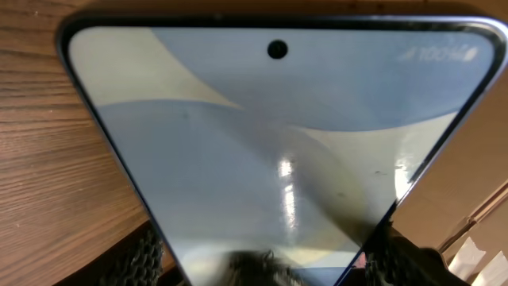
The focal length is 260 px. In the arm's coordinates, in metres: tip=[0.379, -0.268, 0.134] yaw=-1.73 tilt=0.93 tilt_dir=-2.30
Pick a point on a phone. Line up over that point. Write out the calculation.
Phone: pixel (279, 112)
Going straight down, the gripper lands at: (251, 234)
Offset right in the image ≈ 0.010 m
Offset up in the image ≈ 0.055 m
Image right, in the arm's axes = (cos(yaw), sin(yaw)) = (cos(-1.73), sin(-1.73)) = (-0.159, -0.987)
Image up, in the arm's axes = (-sin(yaw), cos(yaw)) = (0.987, -0.159)
Move = offset right × image right + offset up × image up = 0.010 × (-0.159, -0.987) + 0.055 × (0.987, -0.159) = (0.053, -0.019) m
New position = tip + move = (0.379, -0.268) + (0.053, -0.019) = (0.432, -0.287) m
Length of the move = √(0.053² + (-0.019)²) = 0.056 m
Lined up before moving (within 0.02 m)? 0.056 ≥ 0.02, so no
